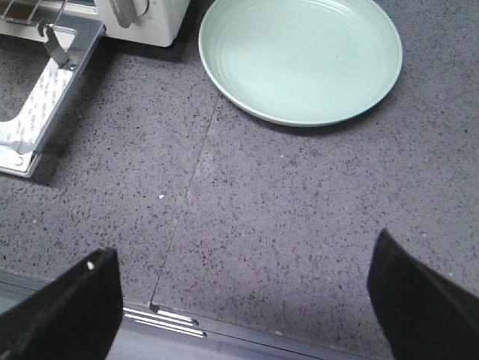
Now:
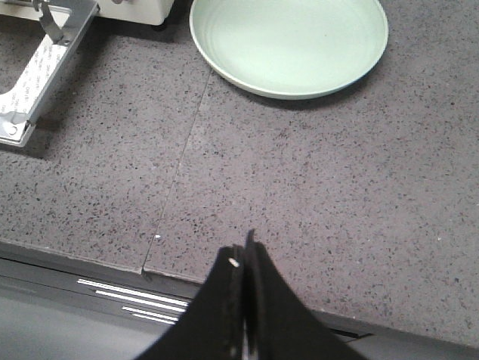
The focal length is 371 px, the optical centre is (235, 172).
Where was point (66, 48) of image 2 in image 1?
[72, 73]
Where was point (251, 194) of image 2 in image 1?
[261, 225]
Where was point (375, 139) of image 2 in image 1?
[387, 168]
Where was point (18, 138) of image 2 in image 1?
[24, 168]
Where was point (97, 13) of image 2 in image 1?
[103, 34]
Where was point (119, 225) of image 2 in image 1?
[127, 256]
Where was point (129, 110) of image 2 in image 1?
[136, 134]
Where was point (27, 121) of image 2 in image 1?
[33, 151]
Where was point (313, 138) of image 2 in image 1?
[324, 166]
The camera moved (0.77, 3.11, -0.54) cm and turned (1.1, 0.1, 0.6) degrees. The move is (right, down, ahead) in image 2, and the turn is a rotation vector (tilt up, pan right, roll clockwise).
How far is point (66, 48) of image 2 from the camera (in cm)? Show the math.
Match in image 1: (72, 73)
Lens distortion: small
Corrected for the turn = (72, 73) rotated by (-1.1, -0.1, -0.6) degrees = (71, 82)
Shift in y = 82 - 48 = 34 px
Pixels from centre = 82 - 172 = -90 px
Depth = (focal length * move down - pixels from centre * move ahead) / shift = (371 * 3.11 - (-90) * (-0.54)) / 34 = (1153.81 - 48.6) / 34 = 1105.21 / 34 = 32.5 cm
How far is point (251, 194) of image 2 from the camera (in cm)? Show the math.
Match in image 1: (261, 225)
Lens distortion: small
Corrected for the turn = (261, 225) rotated by (-1.1, -0.1, -0.6) degrees = (261, 232)
Shift in y = 232 - 194 = 38 px
Pixels from centre = 232 - 172 = 60 px
Depth = (focal length * move down - pixels from centre * move ahead) / shift = (371 * 3.11 - 60 * (-0.54)) / 38 = (1153.81 - (-32.4)) / 38 = 1186.21 / 38 = 31.2 cm
